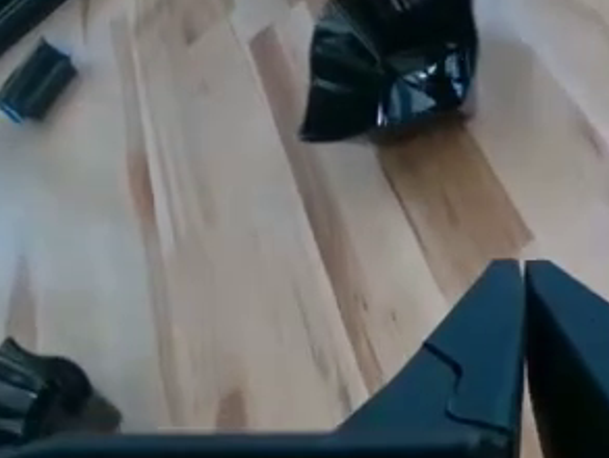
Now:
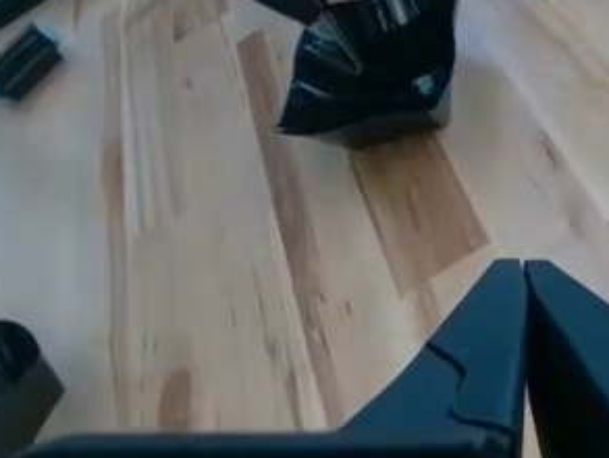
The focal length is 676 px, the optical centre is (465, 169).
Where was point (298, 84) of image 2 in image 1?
[316, 81]
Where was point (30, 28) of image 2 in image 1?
[41, 43]
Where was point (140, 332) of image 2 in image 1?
[188, 353]
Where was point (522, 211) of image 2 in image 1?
[565, 202]
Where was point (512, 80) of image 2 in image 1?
[540, 58]
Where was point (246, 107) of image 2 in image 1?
[266, 108]
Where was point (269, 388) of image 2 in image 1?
[322, 404]
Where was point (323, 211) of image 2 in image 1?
[357, 215]
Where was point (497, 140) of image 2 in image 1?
[531, 126]
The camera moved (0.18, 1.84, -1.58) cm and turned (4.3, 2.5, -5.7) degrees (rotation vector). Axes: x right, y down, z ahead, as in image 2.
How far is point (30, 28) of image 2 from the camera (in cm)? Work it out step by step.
Same point in image 1: (41, 43)
Lens distortion: too large to triangulate
Depth ≈ 51.5 cm
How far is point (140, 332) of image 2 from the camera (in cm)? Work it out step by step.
Same point in image 1: (188, 353)
Lens distortion: small
Corrected for the turn = (188, 353) rotated by (-4.3, -2.5, 5.7) degrees = (126, 381)
Parallax in y = 381 − 332 = 49 px
Pixels from centre = 381 − 169 = 212 px
Depth = (focal length × move down − pixels from centre × move ahead) ÷ parallax = (676 × 1.84 − 212 × (-1.58)) ÷ 49 = (1243.84 − (-334.96)) ÷ 49 = 1578.8 ÷ 49 = 32.2 cm
